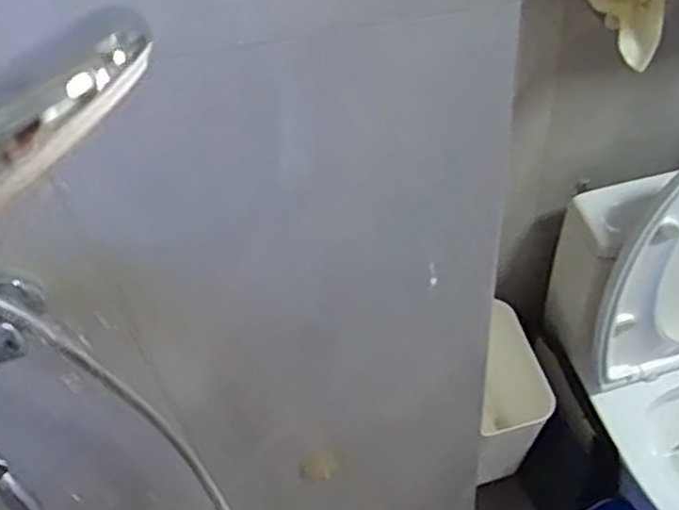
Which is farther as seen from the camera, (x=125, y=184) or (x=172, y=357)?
(x=172, y=357)

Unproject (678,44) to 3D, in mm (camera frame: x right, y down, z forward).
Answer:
(523, -327, 1120)

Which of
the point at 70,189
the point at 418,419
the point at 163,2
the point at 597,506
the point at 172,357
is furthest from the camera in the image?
the point at 597,506

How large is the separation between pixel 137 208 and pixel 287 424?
399 millimetres

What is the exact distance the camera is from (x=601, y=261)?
1.113 metres

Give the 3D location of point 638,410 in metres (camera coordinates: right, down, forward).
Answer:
(0.544, 0.284, 1.298)

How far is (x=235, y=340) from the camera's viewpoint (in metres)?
0.847

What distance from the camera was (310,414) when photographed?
97.5 cm

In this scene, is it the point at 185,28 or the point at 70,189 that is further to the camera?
the point at 70,189

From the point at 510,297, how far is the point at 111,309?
756 millimetres

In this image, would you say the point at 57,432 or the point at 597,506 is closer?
the point at 57,432

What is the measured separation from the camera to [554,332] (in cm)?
130.2

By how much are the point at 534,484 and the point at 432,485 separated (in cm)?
21.4

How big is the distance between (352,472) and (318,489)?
55mm

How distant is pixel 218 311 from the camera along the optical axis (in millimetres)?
811

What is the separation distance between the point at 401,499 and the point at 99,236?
0.743 metres

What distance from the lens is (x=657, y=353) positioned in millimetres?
1171

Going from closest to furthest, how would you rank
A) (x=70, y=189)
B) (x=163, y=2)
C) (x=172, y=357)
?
(x=163, y=2) → (x=70, y=189) → (x=172, y=357)

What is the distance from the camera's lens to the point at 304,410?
37.92 inches

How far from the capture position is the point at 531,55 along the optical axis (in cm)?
110.7

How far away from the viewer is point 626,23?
2.881 feet

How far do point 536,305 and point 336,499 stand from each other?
0.474m

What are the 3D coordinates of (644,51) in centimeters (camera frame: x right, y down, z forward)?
(37.4, -25.1, 89.5)
